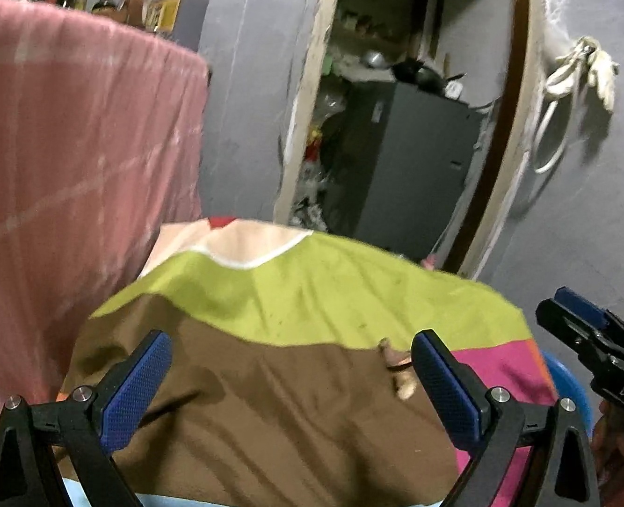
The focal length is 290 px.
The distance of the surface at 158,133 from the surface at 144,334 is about 27.1 cm.
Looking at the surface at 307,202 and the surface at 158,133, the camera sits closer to the surface at 158,133.
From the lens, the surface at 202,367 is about 17.3 cm away.
